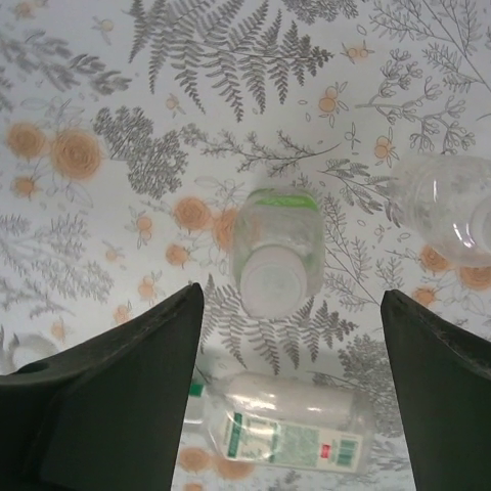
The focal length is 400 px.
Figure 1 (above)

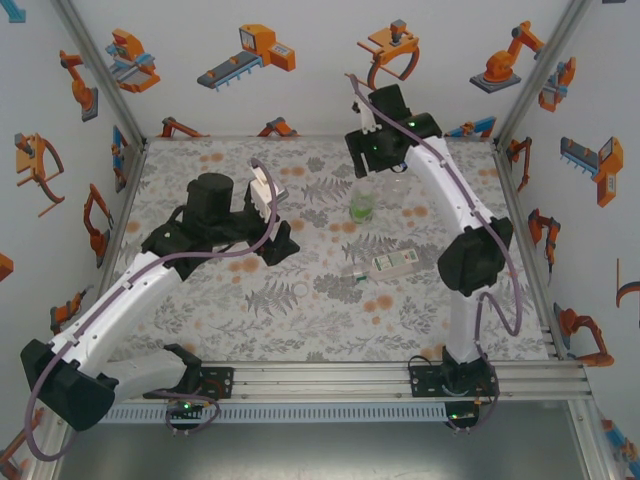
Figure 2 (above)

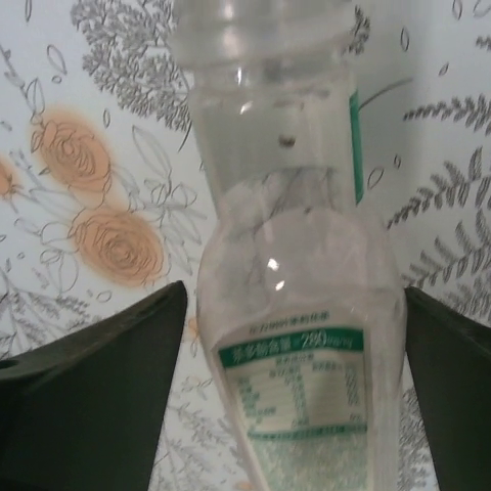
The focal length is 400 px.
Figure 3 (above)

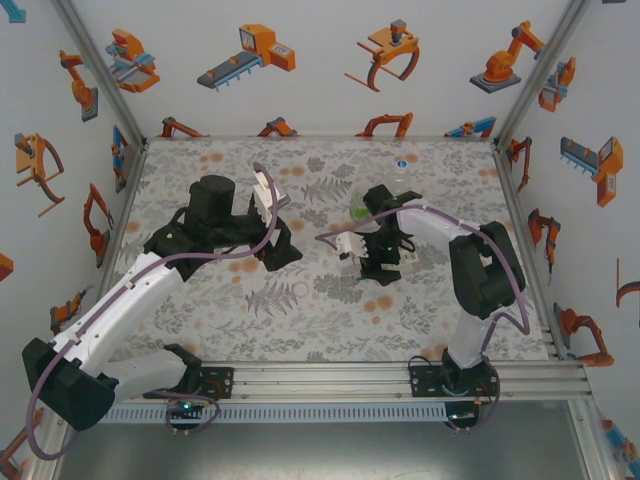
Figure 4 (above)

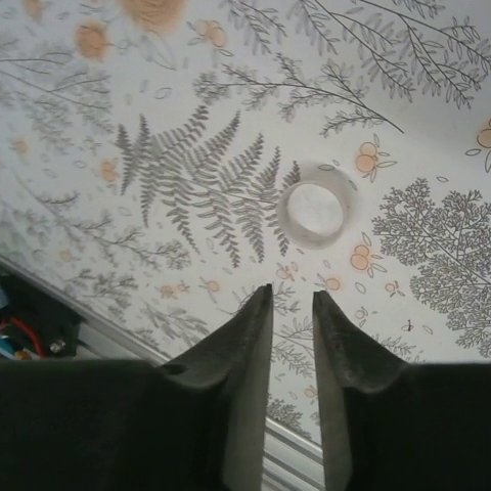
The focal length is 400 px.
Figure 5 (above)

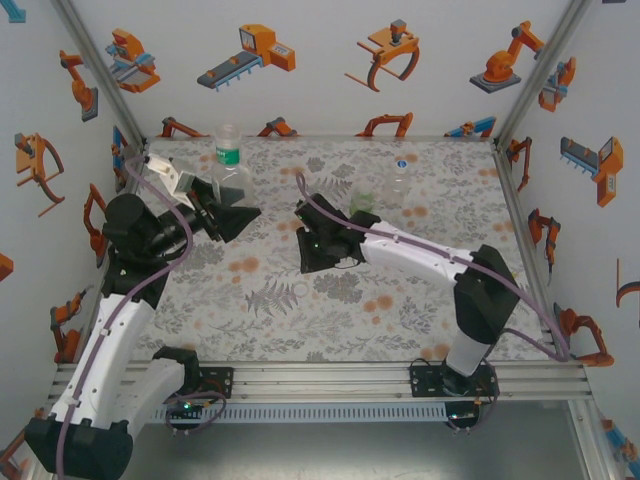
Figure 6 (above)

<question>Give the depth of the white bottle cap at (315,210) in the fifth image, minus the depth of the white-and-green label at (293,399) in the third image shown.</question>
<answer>123 millimeters.</answer>
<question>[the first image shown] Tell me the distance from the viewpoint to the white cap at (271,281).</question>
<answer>197 millimeters.</answer>
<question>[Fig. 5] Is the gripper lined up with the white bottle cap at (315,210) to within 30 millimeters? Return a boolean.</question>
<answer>False</answer>
